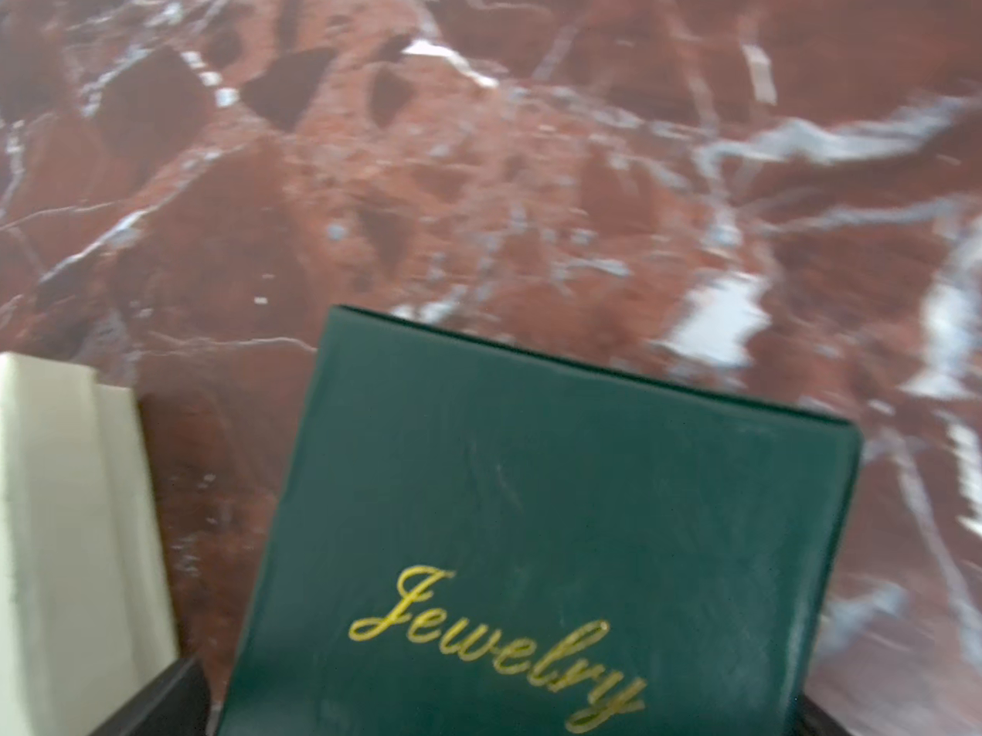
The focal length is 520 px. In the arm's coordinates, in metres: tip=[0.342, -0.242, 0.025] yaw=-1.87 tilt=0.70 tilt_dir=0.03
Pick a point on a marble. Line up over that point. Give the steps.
Marble: at (840, 174)
Where the gripper would land: (474, 690)
Error right in the image ≈ 0.074 m
Error up in the image ≈ 0.092 m
Image right, in the arm's axes = (cos(yaw), sin(yaw)) = (cos(-1.87), sin(-1.87)) = (-0.295, -0.956)
Image up, in the arm's axes = (-sin(yaw), cos(yaw)) = (0.956, -0.295)
Move = error right × image right + error up × image up = 0.074 × (-0.295, -0.956) + 0.092 × (0.956, -0.295) = (0.066, -0.098) m
New position = tip + move = (0.342, -0.242) + (0.066, -0.098) = (0.408, -0.340) m
Length of the move = √(0.066² + (-0.098)²) = 0.118 m
Lined up to begin with (within 0.02 m)? 0.118 ≥ 0.02, so no
